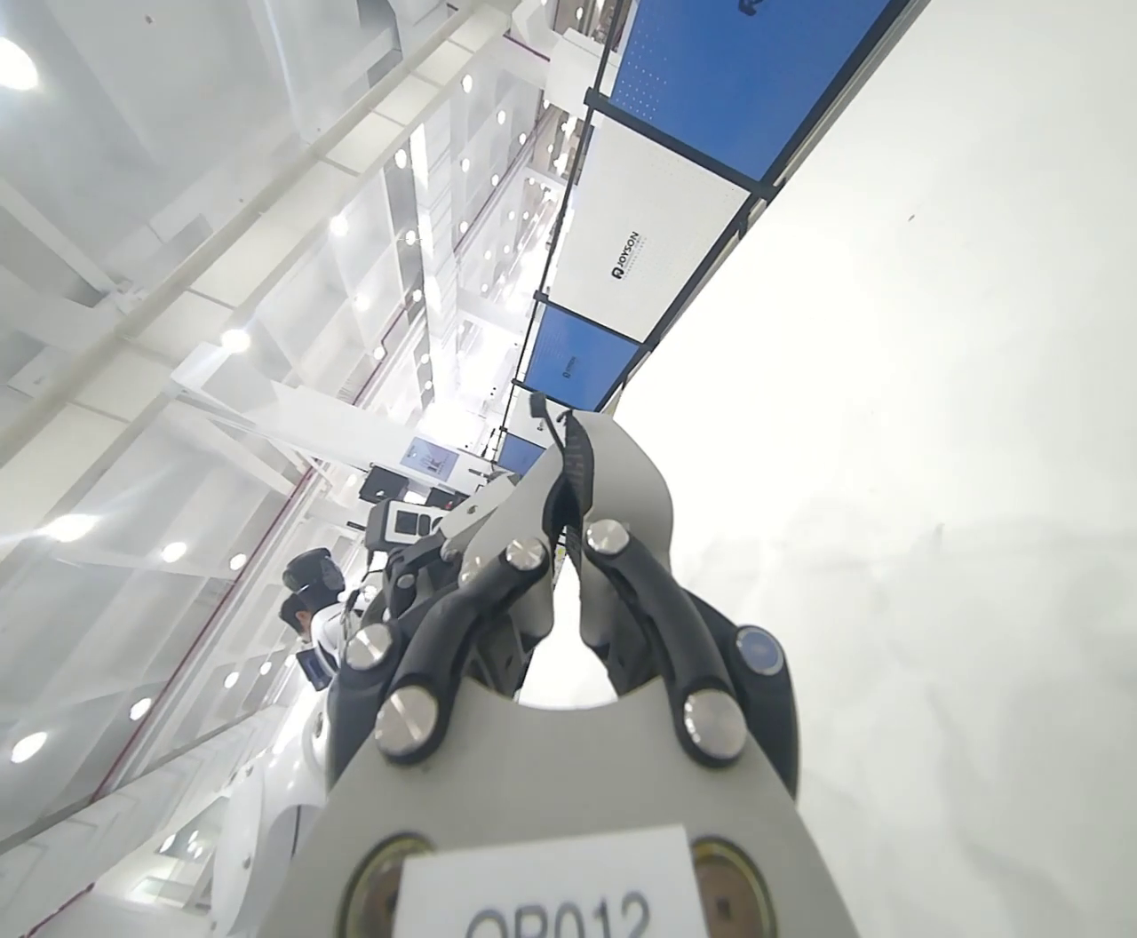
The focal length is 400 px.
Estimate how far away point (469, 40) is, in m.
5.45
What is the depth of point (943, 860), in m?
0.10
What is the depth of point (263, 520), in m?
5.91
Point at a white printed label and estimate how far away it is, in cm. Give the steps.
Pixel: (629, 884)
Edges: (401, 882), (695, 882)
Size in the image = 695 - 401 = 294 px
True size: about 3.4 cm
Distance = focal length * true size / size in the image = 400 * 3.4 / 294 = 4.6 cm
